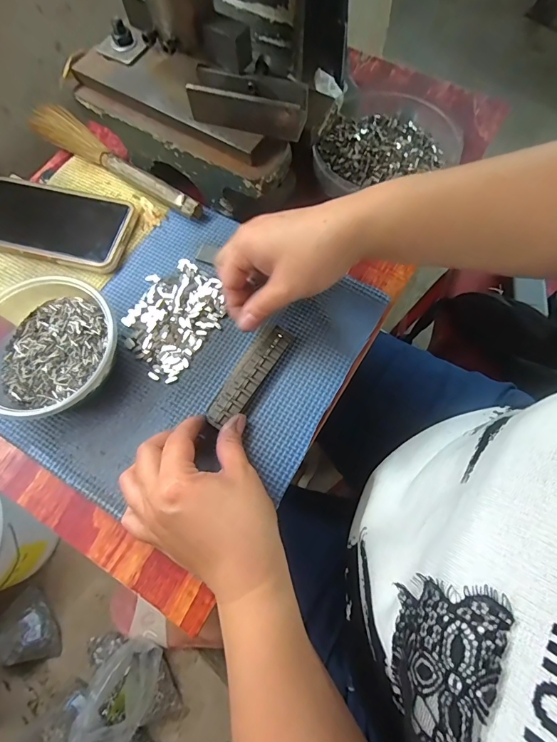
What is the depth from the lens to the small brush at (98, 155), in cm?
41.0
